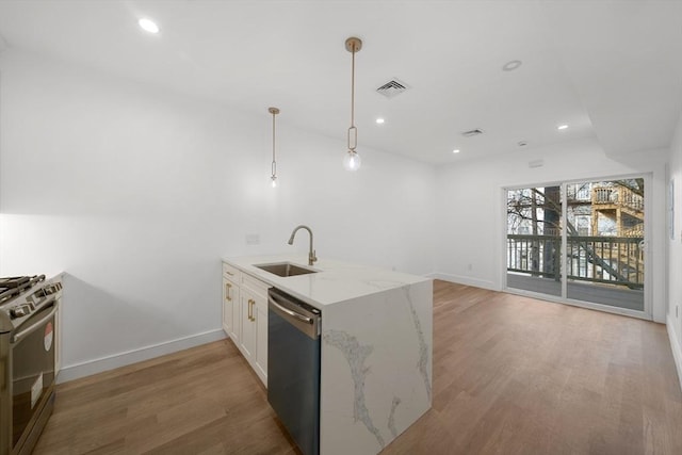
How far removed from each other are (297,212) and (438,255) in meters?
3.77

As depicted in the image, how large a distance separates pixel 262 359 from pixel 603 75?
322 centimetres

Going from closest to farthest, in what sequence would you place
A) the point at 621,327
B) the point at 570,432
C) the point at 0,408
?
the point at 0,408, the point at 570,432, the point at 621,327

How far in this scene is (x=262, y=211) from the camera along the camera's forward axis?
3.22m

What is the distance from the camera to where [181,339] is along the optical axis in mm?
2648

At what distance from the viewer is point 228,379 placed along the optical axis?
2162mm

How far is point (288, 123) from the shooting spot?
3.44 metres

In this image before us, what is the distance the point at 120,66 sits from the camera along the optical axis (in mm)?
2229

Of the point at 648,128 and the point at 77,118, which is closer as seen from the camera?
the point at 77,118

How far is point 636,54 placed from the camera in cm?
156

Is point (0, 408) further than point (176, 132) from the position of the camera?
No

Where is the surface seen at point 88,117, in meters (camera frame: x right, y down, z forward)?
(-2.24, -0.98, 2.25)

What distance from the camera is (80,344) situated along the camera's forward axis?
7.21ft

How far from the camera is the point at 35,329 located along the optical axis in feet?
4.59

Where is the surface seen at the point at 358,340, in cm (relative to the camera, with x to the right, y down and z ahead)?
(10, 62, 138)

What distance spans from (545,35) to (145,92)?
137 inches

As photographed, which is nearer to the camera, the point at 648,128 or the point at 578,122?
the point at 648,128

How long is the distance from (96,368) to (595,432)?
3.85m

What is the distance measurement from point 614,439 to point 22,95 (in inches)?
192

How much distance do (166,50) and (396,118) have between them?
8.16 feet

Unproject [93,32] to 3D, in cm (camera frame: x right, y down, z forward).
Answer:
(-181, -142, 185)

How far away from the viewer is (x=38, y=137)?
2.07 m

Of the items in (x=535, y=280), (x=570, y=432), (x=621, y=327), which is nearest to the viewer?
(x=570, y=432)
